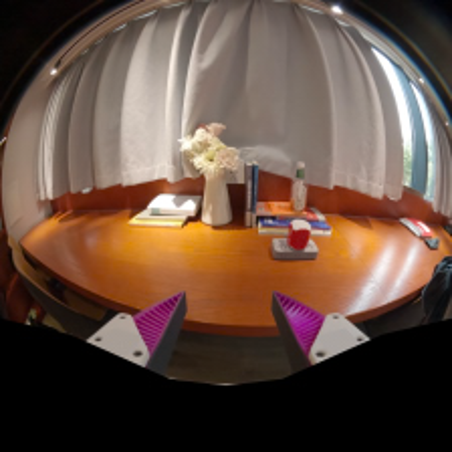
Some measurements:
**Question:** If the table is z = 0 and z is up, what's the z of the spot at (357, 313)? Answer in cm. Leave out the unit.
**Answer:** 0.0

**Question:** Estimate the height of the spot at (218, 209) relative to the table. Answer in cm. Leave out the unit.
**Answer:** 6.8

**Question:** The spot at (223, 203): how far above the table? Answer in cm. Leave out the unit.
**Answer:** 8.6

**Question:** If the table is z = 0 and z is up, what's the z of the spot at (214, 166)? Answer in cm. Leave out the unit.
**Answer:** 24.0

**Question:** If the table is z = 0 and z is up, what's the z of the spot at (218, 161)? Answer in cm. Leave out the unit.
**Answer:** 25.7

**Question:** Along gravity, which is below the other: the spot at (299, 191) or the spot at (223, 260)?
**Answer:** spot at (223, 260)

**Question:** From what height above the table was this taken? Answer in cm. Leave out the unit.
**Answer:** 30.9

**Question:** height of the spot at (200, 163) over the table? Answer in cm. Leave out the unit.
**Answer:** 25.4

